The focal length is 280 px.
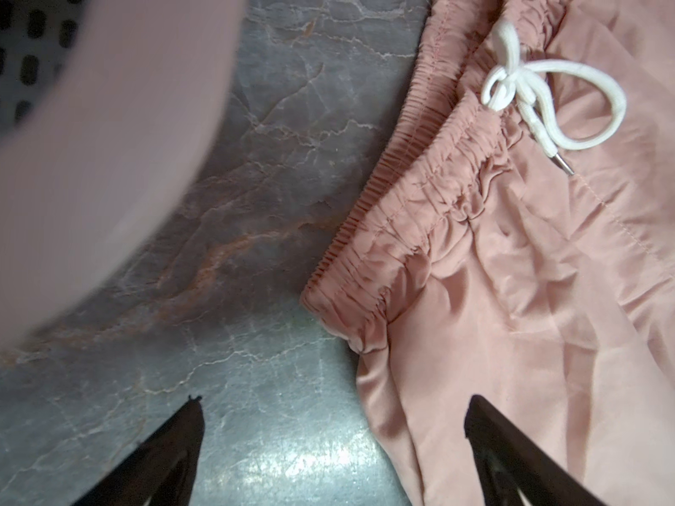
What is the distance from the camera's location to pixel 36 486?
0.108m

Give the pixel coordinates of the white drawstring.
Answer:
(547,87)

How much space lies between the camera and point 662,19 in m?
0.179

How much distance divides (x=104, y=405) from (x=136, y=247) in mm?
61

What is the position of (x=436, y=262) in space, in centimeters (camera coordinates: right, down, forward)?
(4.9, 0.4, 14.3)

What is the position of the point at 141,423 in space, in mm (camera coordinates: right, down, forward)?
(-82, 67, 118)

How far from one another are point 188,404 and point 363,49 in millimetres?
166

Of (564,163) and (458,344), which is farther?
(564,163)

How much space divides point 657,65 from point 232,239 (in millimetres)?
270

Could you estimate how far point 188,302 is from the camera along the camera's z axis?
0.124 metres

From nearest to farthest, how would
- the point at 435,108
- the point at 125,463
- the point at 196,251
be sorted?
the point at 125,463 < the point at 196,251 < the point at 435,108

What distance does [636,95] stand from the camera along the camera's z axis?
17.2 centimetres

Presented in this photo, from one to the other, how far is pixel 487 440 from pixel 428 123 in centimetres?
13.4

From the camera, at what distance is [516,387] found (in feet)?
0.517

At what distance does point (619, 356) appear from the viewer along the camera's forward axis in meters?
0.164

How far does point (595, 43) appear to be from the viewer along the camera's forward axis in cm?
16.8

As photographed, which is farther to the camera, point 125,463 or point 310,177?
point 310,177

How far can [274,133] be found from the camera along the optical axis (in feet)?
0.441
